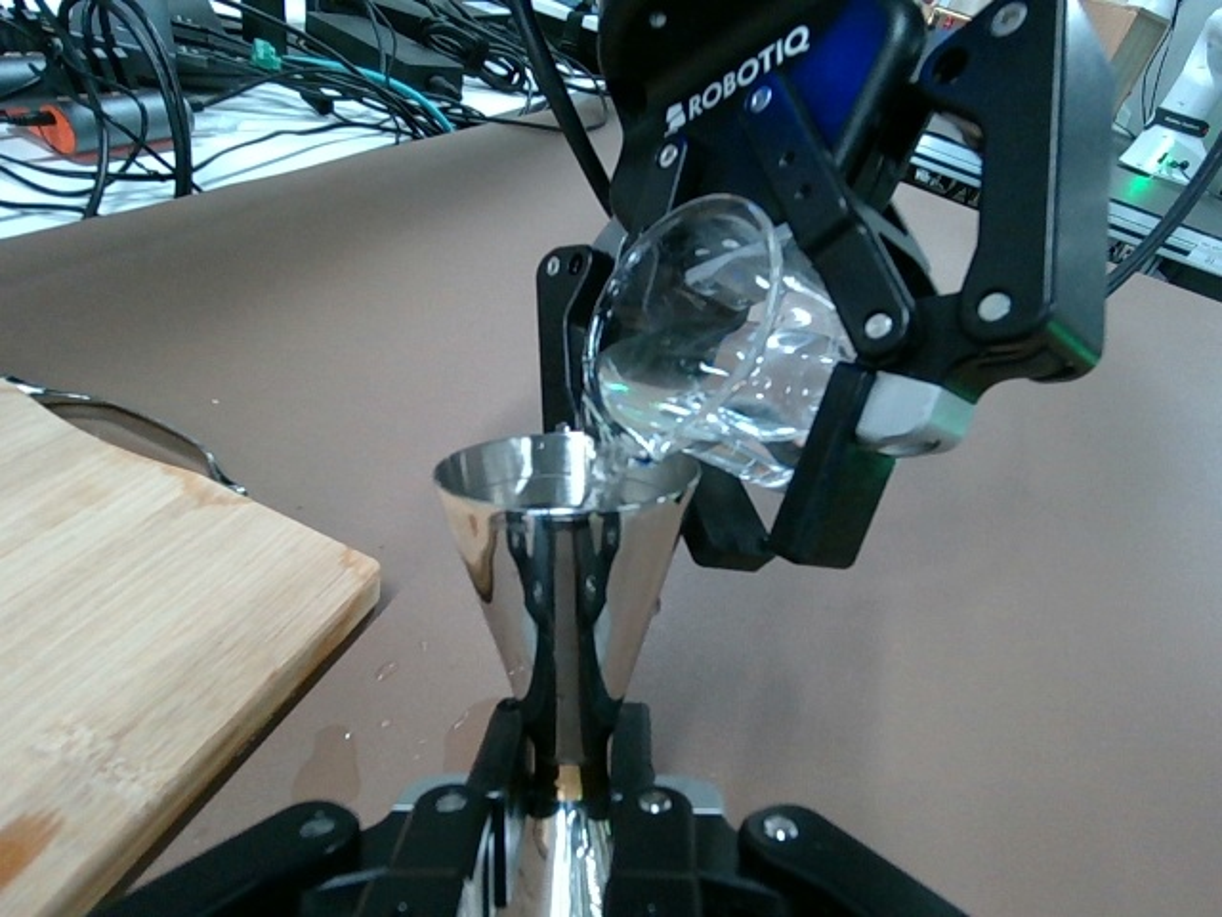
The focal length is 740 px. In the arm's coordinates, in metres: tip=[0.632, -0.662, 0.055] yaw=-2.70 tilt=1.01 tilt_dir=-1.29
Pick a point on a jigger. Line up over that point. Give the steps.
Jigger: at (562, 554)
Spot straight below the gripper: (571, 746)
Error right in the image ~ -0.014 m
Error up in the image ~ -0.003 m
Image right, in the arm's axes = (cos(yaw), sin(yaw)) = (cos(-2.70), sin(-2.70)) = (-0.904, -0.427)
Image up, in the arm's axes = (-sin(yaw), cos(yaw)) = (0.427, -0.904)
Move = error right * image right + error up * image up = -0.014 * (-0.904, -0.427) + (-0.003) * (0.427, -0.904) = (0.011, 0.009) m
New position = tip + move = (0.632, -0.662) + (0.011, 0.009) = (0.643, -0.653) m
Length of the move = sqrt(0.011**2 + 0.009**2) = 0.014 m
Lined up before the move (within 0.02 m)? 0.014 < 0.02, so yes
